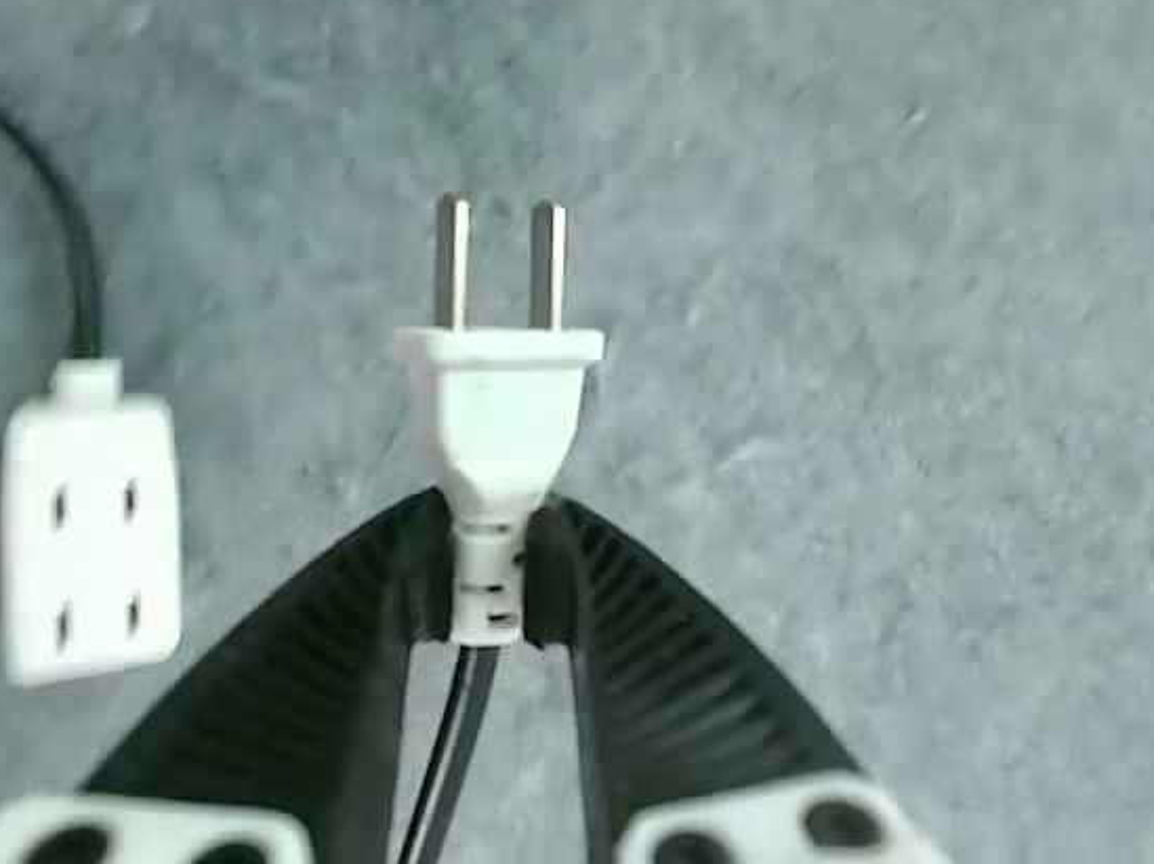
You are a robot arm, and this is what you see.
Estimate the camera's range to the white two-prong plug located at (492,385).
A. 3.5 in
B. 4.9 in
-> B. 4.9 in
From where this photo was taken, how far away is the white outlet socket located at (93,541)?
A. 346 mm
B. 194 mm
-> B. 194 mm
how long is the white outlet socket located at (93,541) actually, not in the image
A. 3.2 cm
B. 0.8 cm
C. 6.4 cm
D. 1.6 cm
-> C. 6.4 cm
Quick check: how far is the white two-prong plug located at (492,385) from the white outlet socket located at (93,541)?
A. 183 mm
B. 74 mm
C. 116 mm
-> C. 116 mm
